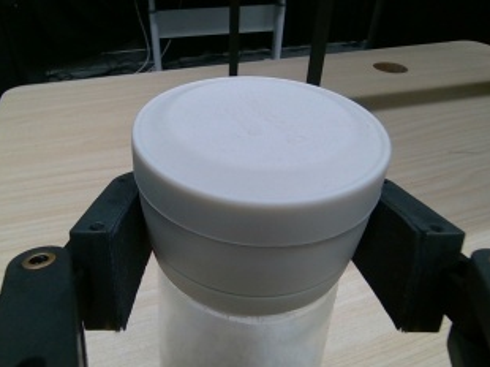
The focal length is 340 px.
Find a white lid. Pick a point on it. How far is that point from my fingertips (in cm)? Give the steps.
Where the fingertips would meet: pixel (247, 200), depth ≈ 11.4 cm
White lid: pixel (261, 152), depth ≈ 7.0 cm
Ahead = object depth - fingertip depth = 7.0 - 11.4 = -4.4 cm
Right of the fingertips ≈ -0.1 cm
Down from the fingertips ≈ -1.2 cm
Total distance = sqrt(ahead^2 + right^2 + down^2) = sqrt((-4.4)^2 + (-0.1)^2 + (-1.2)^2) = 4.6 cm
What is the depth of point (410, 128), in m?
0.334
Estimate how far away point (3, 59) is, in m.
1.369
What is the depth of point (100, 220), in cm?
7.4
